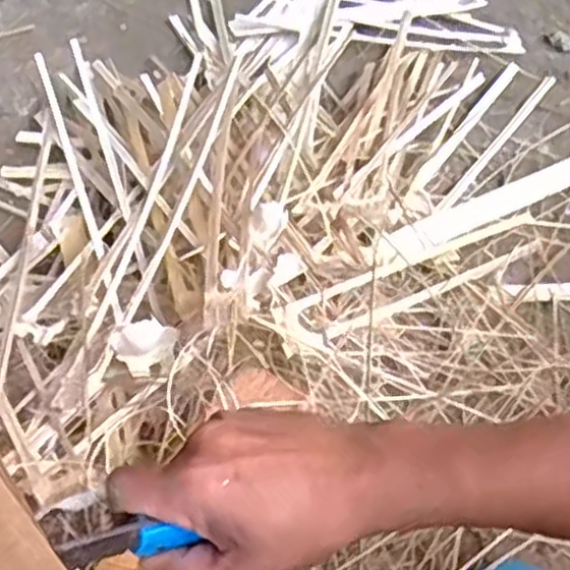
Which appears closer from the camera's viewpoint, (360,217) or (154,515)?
(154,515)

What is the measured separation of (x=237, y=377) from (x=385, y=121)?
47.8 cm

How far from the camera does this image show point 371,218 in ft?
3.038

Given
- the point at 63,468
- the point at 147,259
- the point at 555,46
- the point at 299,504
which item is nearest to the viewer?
the point at 299,504

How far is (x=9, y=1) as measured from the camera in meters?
1.376

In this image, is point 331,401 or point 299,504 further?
point 331,401

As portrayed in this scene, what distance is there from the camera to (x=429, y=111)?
121.1 cm

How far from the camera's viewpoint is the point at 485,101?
1249 millimetres

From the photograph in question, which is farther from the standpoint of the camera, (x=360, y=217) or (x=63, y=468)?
(x=360, y=217)

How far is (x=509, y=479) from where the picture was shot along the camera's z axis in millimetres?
343

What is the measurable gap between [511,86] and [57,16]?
76.3 centimetres

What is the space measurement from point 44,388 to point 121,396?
0.090 metres

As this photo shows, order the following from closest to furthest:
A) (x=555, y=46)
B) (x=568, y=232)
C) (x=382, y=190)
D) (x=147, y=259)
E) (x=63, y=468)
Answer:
(x=63, y=468) < (x=147, y=259) < (x=382, y=190) < (x=568, y=232) < (x=555, y=46)

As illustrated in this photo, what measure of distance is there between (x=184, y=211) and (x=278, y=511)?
0.571 m

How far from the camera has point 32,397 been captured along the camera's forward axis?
0.788m

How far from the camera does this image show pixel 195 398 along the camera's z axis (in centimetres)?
74.5

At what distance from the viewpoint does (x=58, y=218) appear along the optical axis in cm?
101.6

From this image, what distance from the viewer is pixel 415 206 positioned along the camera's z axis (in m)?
1.013

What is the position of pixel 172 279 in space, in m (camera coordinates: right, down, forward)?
(-0.119, -0.005, 0.837)

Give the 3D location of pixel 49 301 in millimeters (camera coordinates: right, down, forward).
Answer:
(-260, 19, 866)

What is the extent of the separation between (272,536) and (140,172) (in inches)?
26.68

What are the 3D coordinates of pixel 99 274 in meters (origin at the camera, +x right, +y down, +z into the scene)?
(-0.205, -0.011, 0.869)

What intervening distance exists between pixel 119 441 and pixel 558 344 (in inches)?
20.62
